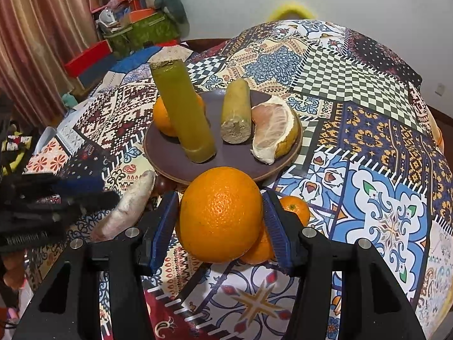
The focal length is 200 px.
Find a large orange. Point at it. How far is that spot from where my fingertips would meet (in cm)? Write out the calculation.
Where the fingertips would meet: at (220, 201), depth ≈ 12.9 cm
Large orange: at (220, 222), depth ≈ 9.7 cm
Ahead = object depth − fingertip depth = 9.7 − 12.9 = -3.2 cm
Right of the fingertips ≈ 0.0 cm
Down from the fingertips ≈ 0.3 cm
Distance = √(ahead² + right² + down²) = √((-3.2)² + 0.0² + 0.3²) = 3.2 cm
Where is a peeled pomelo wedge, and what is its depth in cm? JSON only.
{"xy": [276, 131], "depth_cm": 20.0}
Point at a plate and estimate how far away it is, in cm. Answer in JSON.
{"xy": [165, 153], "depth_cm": 22.4}
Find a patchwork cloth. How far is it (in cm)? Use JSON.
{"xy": [371, 174], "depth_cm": 16.1}
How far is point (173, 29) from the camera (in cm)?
145.2
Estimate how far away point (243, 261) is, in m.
0.135
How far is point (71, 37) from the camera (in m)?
1.142
